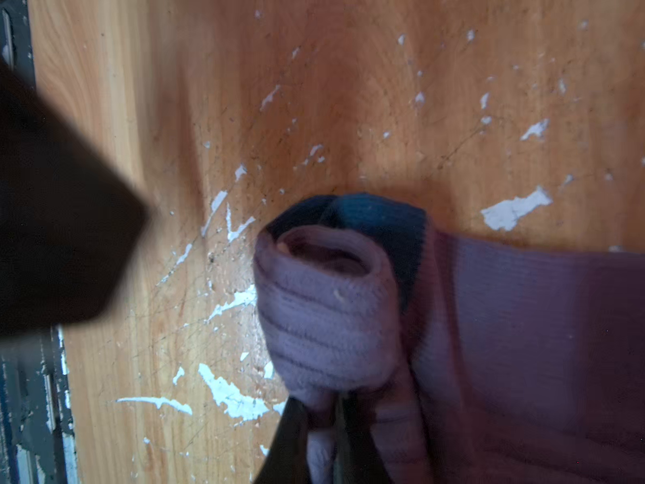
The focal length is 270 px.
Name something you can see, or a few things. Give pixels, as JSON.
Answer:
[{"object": "purple sock", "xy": [325, 309]}]

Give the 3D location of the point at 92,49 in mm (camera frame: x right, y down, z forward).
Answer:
(-116, -91, 133)

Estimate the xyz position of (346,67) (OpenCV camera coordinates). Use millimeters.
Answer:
(9, -62, 101)

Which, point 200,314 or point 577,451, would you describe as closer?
point 577,451

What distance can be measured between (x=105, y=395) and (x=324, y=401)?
0.489ft

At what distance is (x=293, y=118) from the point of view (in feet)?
0.357

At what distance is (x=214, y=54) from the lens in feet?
0.379

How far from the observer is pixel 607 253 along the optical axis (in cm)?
8.5

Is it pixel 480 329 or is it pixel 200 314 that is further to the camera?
pixel 200 314

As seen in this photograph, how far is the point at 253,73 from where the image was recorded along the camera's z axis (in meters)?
0.111

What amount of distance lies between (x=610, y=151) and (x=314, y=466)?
126mm

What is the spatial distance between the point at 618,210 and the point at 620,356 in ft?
0.138

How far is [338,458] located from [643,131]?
12.9 cm

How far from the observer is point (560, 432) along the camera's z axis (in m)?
0.091

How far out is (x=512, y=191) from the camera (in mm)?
91

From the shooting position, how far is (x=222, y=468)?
0.136 m

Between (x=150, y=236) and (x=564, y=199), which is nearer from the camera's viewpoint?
(x=564, y=199)

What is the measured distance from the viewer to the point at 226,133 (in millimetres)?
118
